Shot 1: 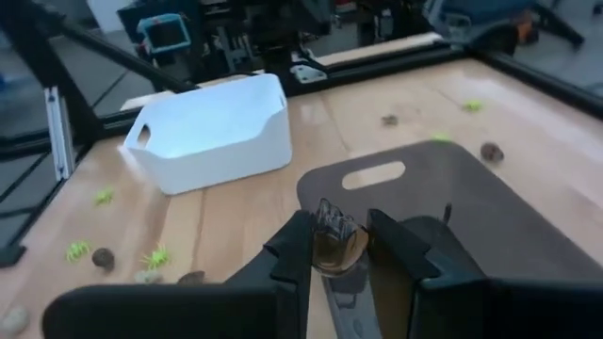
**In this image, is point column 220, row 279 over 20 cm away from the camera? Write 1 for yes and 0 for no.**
1

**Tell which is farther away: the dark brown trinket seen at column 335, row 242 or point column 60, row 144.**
Point column 60, row 144.

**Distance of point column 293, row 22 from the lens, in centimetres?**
25.6 cm.

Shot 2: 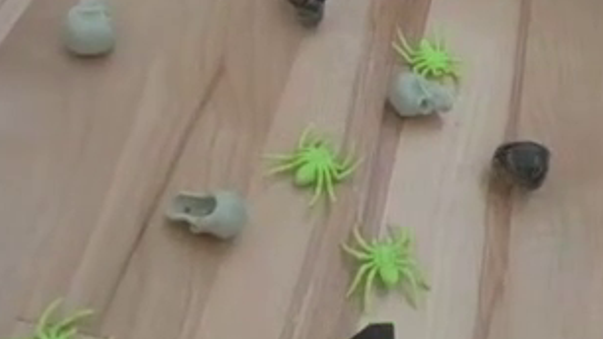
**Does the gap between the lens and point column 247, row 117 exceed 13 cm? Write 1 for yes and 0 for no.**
1

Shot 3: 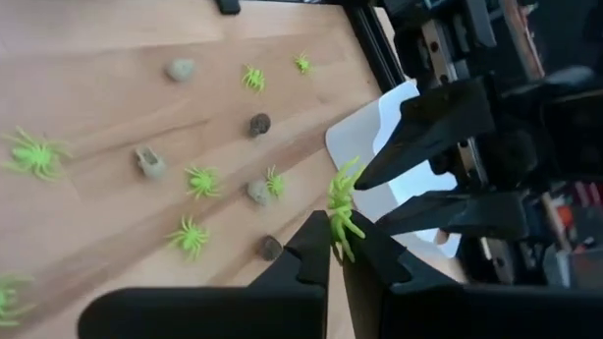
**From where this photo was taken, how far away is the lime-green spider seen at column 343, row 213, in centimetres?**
9.9 cm.

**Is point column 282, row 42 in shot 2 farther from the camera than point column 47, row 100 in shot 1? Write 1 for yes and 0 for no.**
0

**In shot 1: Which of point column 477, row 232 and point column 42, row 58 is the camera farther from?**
Point column 42, row 58.

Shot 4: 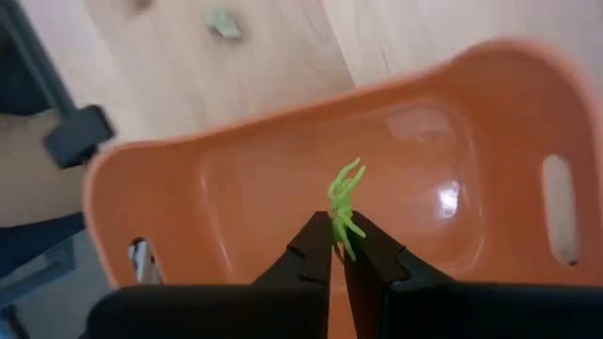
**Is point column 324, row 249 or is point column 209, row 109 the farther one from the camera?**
Point column 209, row 109.

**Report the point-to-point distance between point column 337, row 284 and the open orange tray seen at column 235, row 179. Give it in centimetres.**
10.1 cm.

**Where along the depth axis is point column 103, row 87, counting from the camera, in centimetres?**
21.6 cm.

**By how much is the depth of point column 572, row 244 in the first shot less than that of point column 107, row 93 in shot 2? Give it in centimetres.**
8.0 cm.

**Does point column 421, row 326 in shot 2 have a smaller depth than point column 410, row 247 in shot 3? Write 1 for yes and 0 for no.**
1

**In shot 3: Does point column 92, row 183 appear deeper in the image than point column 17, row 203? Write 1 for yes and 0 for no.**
1

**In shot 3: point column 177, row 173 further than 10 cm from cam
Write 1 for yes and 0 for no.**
1

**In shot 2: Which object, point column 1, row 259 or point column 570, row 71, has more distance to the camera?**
Point column 570, row 71.

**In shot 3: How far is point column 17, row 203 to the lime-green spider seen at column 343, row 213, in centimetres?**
17.6 cm.

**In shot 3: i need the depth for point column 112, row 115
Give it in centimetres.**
21.3 cm.

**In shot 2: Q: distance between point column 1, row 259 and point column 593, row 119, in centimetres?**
22.8 cm.

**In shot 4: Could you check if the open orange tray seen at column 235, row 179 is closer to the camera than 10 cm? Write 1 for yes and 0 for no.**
0

